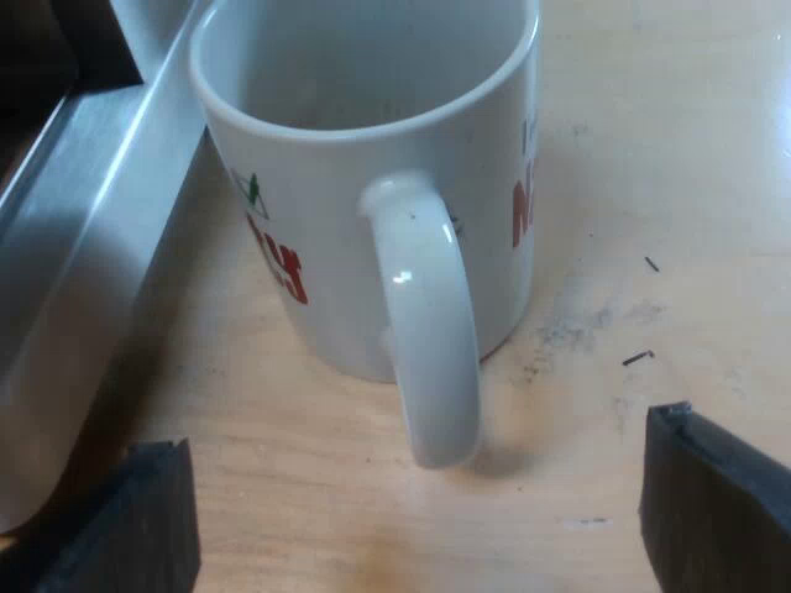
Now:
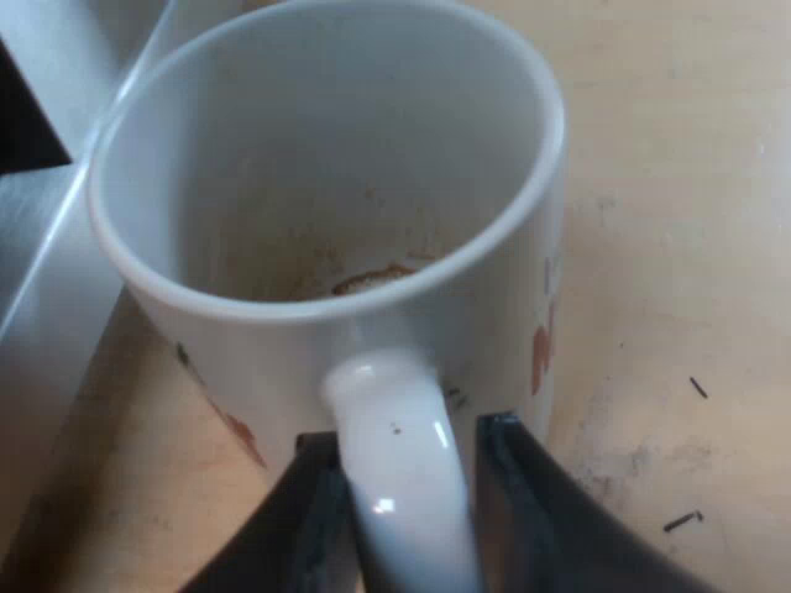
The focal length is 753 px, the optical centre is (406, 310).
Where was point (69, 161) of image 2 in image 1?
[142, 81]
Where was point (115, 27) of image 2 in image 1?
out of view
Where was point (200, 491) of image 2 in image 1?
[249, 349]
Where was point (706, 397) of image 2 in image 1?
[658, 271]
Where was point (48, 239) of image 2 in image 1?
[128, 139]
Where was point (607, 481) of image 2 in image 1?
[578, 332]
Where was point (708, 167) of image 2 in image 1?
[665, 100]
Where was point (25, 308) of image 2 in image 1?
[114, 189]
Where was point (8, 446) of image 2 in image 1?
[103, 294]
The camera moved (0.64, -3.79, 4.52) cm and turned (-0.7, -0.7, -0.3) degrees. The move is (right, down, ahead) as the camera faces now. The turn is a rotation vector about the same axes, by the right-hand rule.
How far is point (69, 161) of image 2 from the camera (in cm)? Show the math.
Same point in image 1: (142, 81)
Lens distortion: small
Corrected for the turn = (142, 81) rotated by (0.7, 0.7, 0.3) degrees = (153, 71)
Parallax in y = 71 - 161 = -90 px
Pixels from centre = 71 - 310 = -239 px
Depth = (focal length × move down - pixels from centre × move ahead) / parallax = (753 × (-3.79) - (-239) × 4.52) / (-90) = (-2853.87 - (-1080.28)) / (-90) = -1773.59 / (-90) = 19.7 cm
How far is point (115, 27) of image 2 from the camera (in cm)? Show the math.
Same point in image 1: out of view, so can't triangulate
Estimated depth ≈ 21.5 cm
